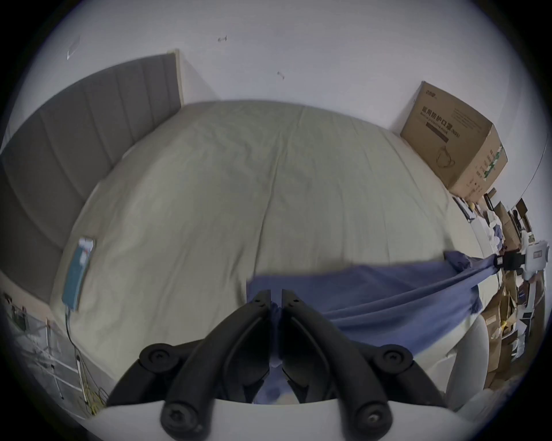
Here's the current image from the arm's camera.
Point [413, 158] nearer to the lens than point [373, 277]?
No.
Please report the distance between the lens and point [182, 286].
It's roughly 19.1 cm from the lens.
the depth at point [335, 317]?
Estimated at 18.8 cm.
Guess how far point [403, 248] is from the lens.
Estimated at 27.6 cm.
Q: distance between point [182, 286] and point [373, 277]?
Around 29.3 cm, point to point.
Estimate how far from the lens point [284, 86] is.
Roughly 71.4 cm.
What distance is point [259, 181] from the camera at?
Looks like 33.5 cm.
